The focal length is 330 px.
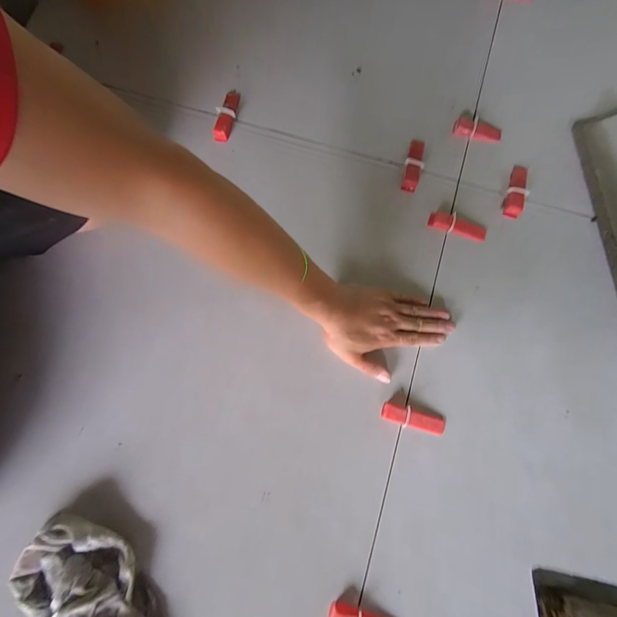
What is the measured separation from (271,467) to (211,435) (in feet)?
0.307

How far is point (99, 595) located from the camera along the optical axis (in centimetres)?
38.0

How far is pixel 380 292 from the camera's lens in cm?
45.7

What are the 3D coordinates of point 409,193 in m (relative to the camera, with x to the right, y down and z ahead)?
(0.156, -0.178, 0.511)

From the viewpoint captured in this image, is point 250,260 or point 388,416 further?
point 388,416

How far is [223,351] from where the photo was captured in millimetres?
487

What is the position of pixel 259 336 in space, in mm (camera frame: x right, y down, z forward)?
(-72, 42, 490)

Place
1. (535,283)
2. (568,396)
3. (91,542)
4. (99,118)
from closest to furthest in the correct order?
(99,118), (91,542), (568,396), (535,283)

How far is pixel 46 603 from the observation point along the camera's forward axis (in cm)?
38.6

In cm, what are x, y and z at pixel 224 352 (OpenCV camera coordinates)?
(-12.4, 6.5, 48.7)

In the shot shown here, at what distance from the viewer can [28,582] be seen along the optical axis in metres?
0.393

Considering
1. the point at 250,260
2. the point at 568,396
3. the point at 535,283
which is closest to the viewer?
the point at 250,260

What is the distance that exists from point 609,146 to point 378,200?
13.58 inches

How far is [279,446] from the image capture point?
17.92 inches

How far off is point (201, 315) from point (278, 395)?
0.162 meters

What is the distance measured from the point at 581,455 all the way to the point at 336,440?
1.065 feet

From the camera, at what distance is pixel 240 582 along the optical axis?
41.8 centimetres

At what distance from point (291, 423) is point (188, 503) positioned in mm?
165

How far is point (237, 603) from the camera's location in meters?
0.412

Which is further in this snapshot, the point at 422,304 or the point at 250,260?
the point at 422,304

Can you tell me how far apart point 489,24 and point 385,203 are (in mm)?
474

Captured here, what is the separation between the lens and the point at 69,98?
18.8 centimetres

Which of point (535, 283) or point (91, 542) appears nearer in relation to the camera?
point (91, 542)
